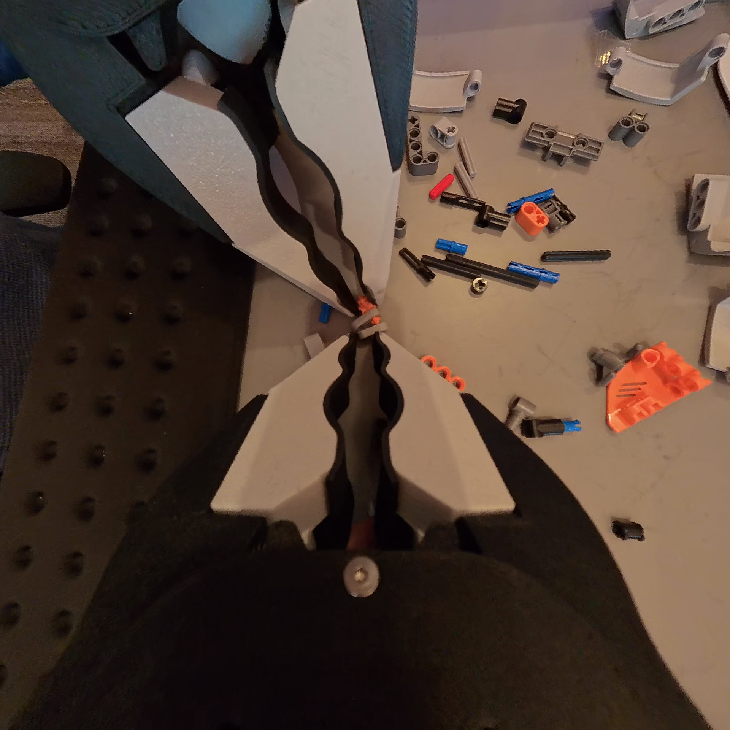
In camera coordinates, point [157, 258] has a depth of 148 mm.
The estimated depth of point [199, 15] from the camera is 78 mm.
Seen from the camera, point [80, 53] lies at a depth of 70 mm.
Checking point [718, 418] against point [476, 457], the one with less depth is point [476, 457].
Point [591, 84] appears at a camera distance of 172 mm.
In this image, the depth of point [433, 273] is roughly 154 mm.
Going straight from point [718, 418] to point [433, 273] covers 144 mm.
